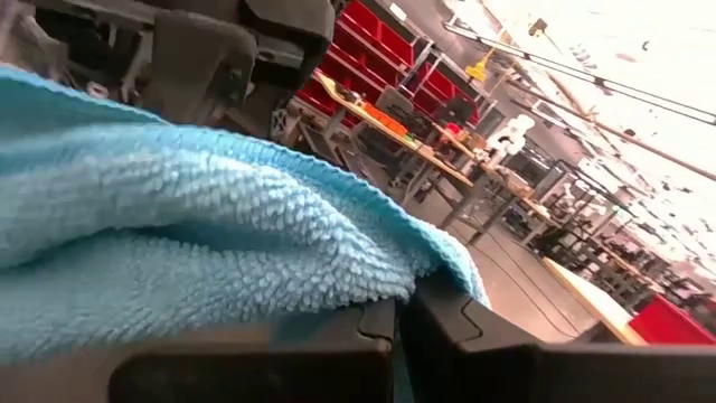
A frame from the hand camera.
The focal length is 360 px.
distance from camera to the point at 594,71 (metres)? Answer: The point at 594,71 sits about 4.55 metres away.
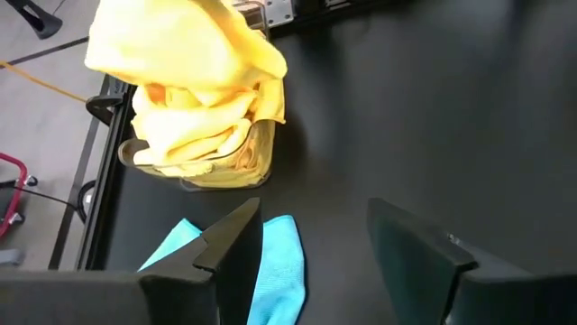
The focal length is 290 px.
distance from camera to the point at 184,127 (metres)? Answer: The point at 184,127 sits about 0.30 metres away.
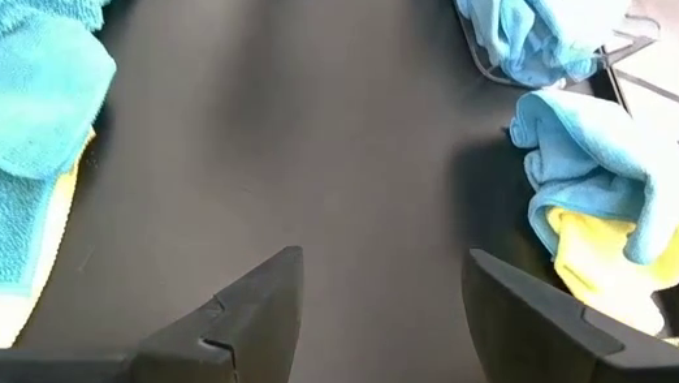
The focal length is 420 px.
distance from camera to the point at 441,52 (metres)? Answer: The point at 441,52 sits about 0.42 metres away.
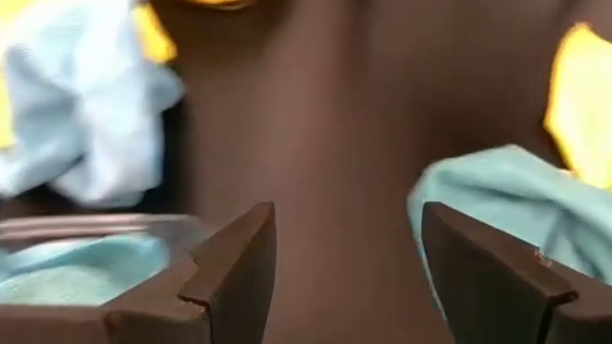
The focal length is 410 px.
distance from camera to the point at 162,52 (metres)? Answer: The point at 162,52 sits about 0.37 metres away.
